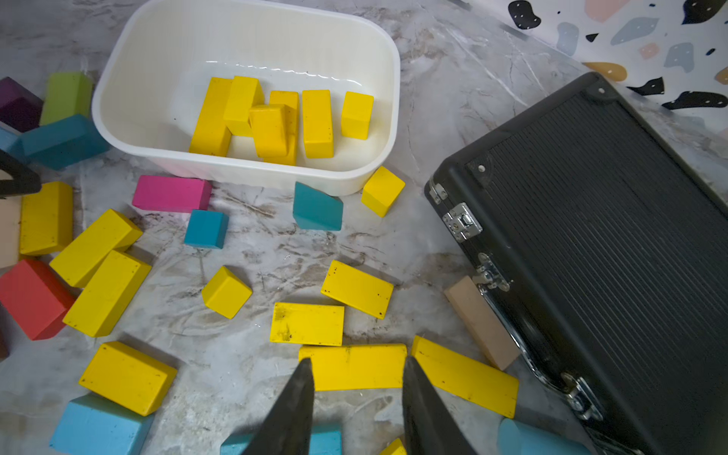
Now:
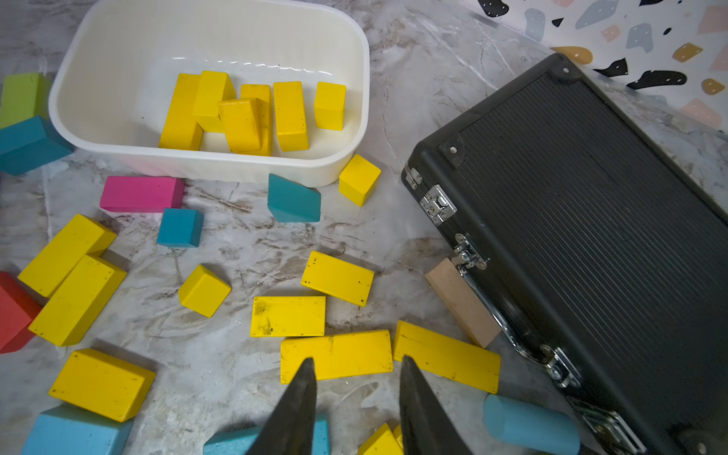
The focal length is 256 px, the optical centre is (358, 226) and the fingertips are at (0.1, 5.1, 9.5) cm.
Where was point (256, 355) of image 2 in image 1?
[273, 359]
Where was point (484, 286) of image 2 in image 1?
[505, 308]
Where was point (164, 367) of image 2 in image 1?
[185, 365]
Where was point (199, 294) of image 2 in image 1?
[223, 296]
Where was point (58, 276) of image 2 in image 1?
[86, 267]
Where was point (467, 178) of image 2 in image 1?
[494, 197]
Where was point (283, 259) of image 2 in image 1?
[303, 266]
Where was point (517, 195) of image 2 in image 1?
[545, 217]
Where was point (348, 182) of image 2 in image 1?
[372, 194]
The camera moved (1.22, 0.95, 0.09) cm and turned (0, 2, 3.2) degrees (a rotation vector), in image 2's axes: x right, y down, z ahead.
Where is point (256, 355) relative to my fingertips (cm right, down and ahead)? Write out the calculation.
In image 1: (273, 359)
Lens distortion: small
Without the rotation = (273, 359) rotated by (0, -2, -3.2) degrees = (271, 365)
Parallax in x = 271 - 256 = 15 px
Pixels from centre = 271 - 358 = -87 px
Depth = (focal length * move right - pixels from centre * move ahead) / parallax = (256 * 1.22 - (-87) * 0.09) / 15 = (312.32 - (-7.83)) / 15 = 320.15 / 15 = 21.3 cm
Right of the camera: about -8.5 cm
Down from the camera: about 10.0 cm
From the fingertips = (right, down, depth) - fingertips = (-8.5, 10.0, 21.3) - (0.1, 5.1, 9.5) = (-8.6, 4.9, 11.8) cm
Between the fingers? no
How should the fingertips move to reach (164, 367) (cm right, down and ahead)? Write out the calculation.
In image 1: (185, 365)
Lens distortion: small
Without the rotation = (185, 365) rotated by (0, -2, -3.2) degrees = (180, 378)
Parallax in x = 180 - 164 = 16 px
Pixels from centre = 180 - 358 = -178 px
Depth = (focal length * move right - pixels from centre * move ahead) / parallax = (256 * 1.22 - (-178) * 0.09) / 16 = (312.32 - (-16.02)) / 16 = 328.34 / 16 = 20.5 cm
Right of the camera: about -15.6 cm
Down from the camera: about 10.6 cm
From the fingertips = (right, down, depth) - fingertips = (-15.6, 10.6, 20.5) - (0.1, 5.1, 9.5) = (-15.7, 5.5, 11.0) cm
Between the fingers? no
